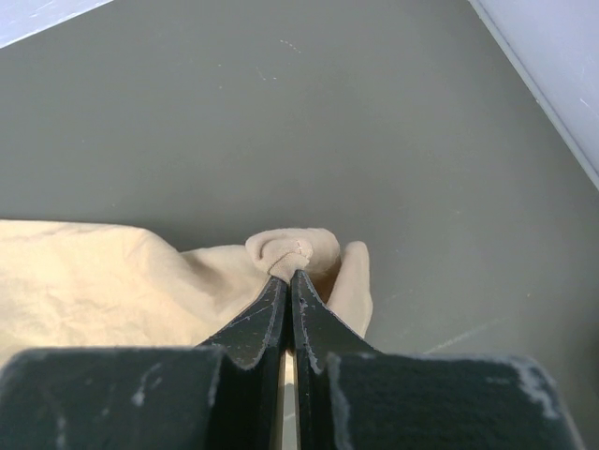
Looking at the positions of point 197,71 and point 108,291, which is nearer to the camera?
point 108,291

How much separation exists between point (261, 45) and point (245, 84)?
5.4 cm

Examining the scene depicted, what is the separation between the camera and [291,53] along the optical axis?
419 millimetres

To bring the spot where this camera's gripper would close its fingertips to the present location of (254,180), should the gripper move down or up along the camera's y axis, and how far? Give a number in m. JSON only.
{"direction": "up", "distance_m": 0.070}

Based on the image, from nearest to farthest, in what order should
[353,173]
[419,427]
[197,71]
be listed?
[419,427], [353,173], [197,71]

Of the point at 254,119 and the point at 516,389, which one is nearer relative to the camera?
the point at 516,389

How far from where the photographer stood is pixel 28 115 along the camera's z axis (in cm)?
42.4

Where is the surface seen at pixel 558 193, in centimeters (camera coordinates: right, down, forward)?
(26.0, -3.5, 36.3)

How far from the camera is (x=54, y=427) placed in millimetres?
29

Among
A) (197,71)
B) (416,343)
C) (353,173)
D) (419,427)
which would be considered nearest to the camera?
(419,427)

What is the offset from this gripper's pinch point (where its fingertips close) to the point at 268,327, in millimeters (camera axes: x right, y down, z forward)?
(-4, 4, -60)

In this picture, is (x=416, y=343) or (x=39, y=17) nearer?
(x=416, y=343)

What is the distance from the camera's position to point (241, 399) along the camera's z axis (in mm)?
41

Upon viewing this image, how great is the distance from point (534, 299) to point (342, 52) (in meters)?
0.327

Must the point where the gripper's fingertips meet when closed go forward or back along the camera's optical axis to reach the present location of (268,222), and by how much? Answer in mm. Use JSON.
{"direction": "forward", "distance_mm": 229}

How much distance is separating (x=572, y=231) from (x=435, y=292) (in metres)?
0.148

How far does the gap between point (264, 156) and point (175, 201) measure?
106mm

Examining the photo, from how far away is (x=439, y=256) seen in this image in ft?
1.176

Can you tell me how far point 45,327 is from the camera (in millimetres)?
363

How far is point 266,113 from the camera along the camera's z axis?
0.405 metres

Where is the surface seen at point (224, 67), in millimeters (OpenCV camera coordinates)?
(-87, -184, 421)

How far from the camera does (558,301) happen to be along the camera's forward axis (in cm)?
34.1

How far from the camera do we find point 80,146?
411 millimetres

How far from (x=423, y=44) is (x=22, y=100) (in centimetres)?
47.1

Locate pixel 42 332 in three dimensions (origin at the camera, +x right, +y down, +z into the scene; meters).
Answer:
(-0.257, 0.104, 0.362)

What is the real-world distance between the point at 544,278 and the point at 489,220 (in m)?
0.074

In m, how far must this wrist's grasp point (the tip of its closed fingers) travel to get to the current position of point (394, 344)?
0.233
